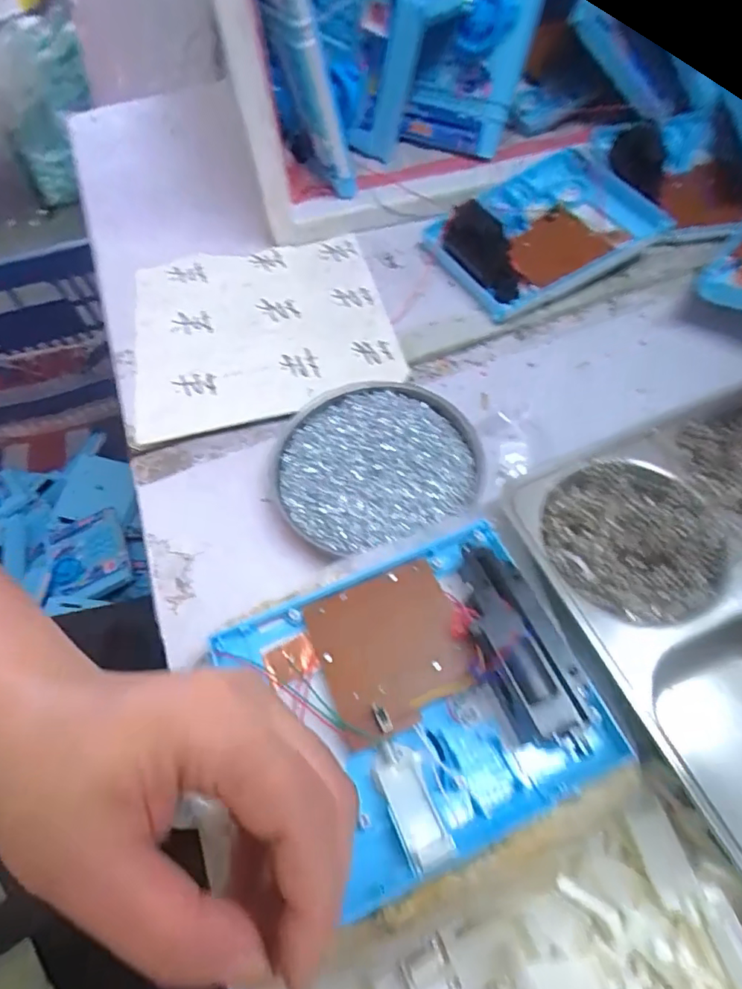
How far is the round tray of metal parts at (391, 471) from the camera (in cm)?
35.0
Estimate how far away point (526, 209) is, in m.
0.432
